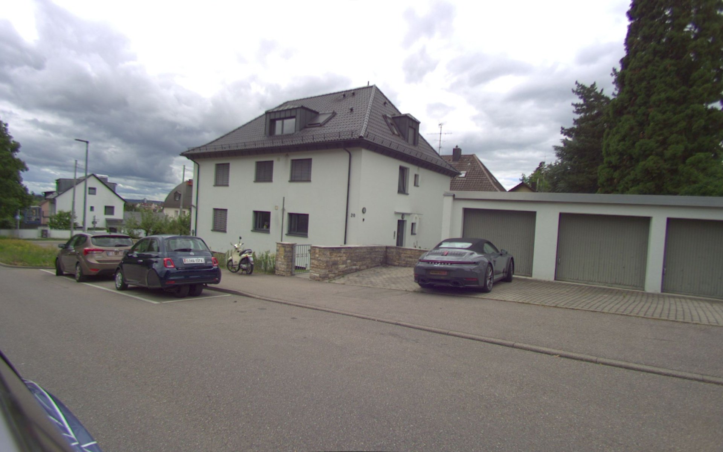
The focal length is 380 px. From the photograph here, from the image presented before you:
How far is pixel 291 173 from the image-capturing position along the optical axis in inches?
787

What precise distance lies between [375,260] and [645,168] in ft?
71.2

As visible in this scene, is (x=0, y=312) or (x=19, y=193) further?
(x=19, y=193)

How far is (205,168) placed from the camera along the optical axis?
80.4 feet

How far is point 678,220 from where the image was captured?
10.7 metres

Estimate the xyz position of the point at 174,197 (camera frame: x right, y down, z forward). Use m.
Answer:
(-34.64, -5.13, 71.97)

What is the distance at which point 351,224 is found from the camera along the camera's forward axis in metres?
17.4

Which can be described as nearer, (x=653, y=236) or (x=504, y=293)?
(x=504, y=293)

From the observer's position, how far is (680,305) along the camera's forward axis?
8.60m

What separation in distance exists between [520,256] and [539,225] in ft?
3.89

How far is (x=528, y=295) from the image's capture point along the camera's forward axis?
8954 millimetres

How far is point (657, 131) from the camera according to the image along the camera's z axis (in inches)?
974

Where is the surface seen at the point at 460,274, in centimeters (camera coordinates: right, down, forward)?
(244, 112, 876)

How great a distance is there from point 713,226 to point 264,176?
61.3ft

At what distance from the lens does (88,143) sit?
1918 centimetres

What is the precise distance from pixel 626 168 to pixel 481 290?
2502cm

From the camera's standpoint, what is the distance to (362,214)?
17417 mm

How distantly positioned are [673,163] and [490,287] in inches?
912

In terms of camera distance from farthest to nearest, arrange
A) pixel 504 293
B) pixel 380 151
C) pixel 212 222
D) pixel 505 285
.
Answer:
pixel 212 222 → pixel 380 151 → pixel 505 285 → pixel 504 293

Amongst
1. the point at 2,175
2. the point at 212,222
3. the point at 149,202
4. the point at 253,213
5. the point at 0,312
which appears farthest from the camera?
the point at 2,175

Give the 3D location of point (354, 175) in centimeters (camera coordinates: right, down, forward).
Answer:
(-6, -219, 1735)

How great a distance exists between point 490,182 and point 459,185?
8.51 feet

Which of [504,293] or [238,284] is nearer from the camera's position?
[504,293]
